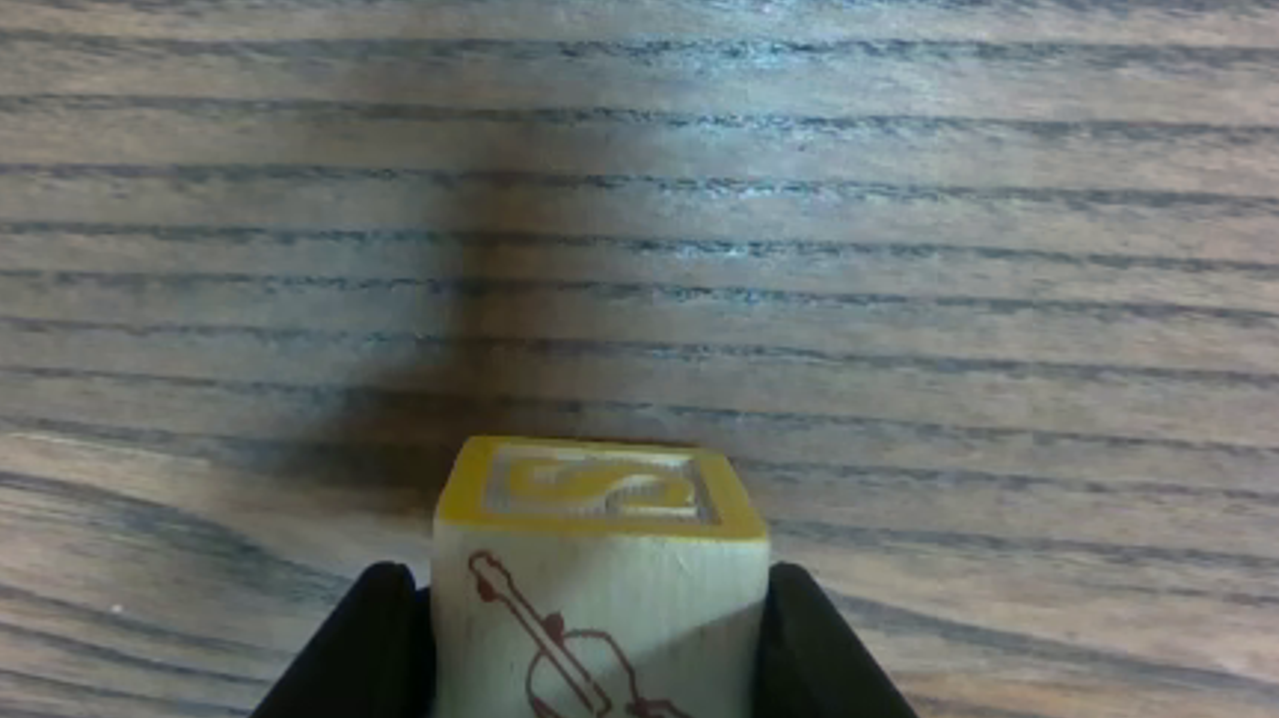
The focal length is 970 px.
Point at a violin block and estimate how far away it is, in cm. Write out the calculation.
Position in the image: (600, 538)
Edge pixels: (434, 625), (757, 630)
Apparent size = sqrt((757 - 434)**2 + (630 - 625)**2) = 323 px
Real size ~ 2.8 cm
Distance = focal length * real size / apparent size = 970 * 2.8 / 323 = 8.4 cm
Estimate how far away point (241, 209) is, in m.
0.117
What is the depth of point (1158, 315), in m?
0.119
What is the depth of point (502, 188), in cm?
11.7
